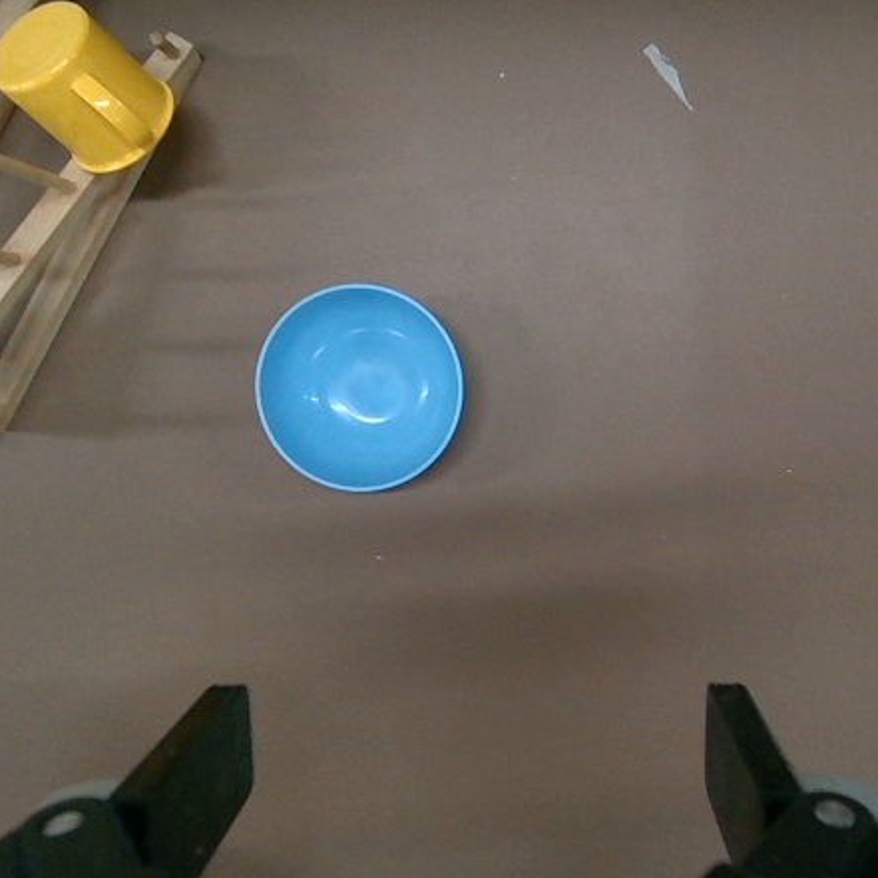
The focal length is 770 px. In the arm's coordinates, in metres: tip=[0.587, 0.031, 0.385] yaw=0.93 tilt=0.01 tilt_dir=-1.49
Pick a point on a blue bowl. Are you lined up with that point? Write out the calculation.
Blue bowl: at (357, 381)
Spot straight below the gripper: (521, 444)
Error right in the image ≈ -0.111 m
Error up in the image ≈ 0.048 m
Image right, in the arm's axes = (cos(yaw), sin(yaw)) = (cos(0.93), sin(0.93)) = (0.598, 0.802)
Image up, in the arm's axes = (-sin(yaw), cos(yaw)) = (-0.802, 0.598)
Move = error right × image right + error up × image up = -0.111 × (0.598, 0.802) + 0.048 × (-0.802, 0.598) = (-0.105, -0.060) m
Target = tip + move = (0.587, 0.031) + (-0.105, -0.060) = (0.482, -0.029) m
Length of the move = √((-0.105)² + (-0.060)²) = 0.121 m
Lined up (within 0.02 m)? 0.121 ≥ 0.02, so no
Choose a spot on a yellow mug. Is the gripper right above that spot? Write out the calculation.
Yellow mug: at (56, 62)
Spot straight below the gripper: (521, 444)
Error right in the image ≈ -0.248 m
Error up in the image ≈ 0.233 m
Image right, in the arm's axes = (cos(yaw), sin(yaw)) = (cos(0.93), sin(0.93)) = (0.598, 0.802)
Image up, in the arm's axes = (-sin(yaw), cos(yaw)) = (-0.802, 0.598)
Move = error right × image right + error up × image up = -0.248 × (0.598, 0.802) + 0.233 × (-0.802, 0.598) = (-0.335, -0.060) m
Target = tip + move = (0.587, 0.031) + (-0.335, -0.060) = (0.252, -0.029) m
Length of the move = √((-0.335)² + (-0.060)²) = 0.340 m
Lined up (within 0.02 m)? 0.340 ≥ 0.02, so no
